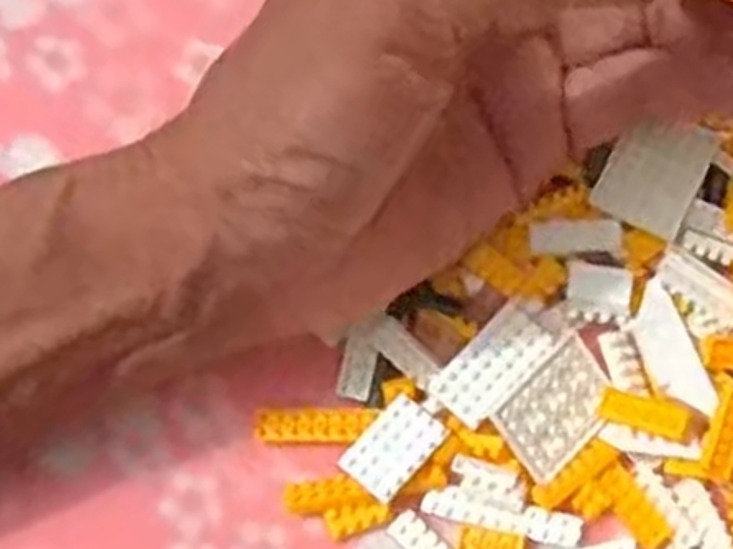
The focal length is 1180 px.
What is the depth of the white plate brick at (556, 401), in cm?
29.3
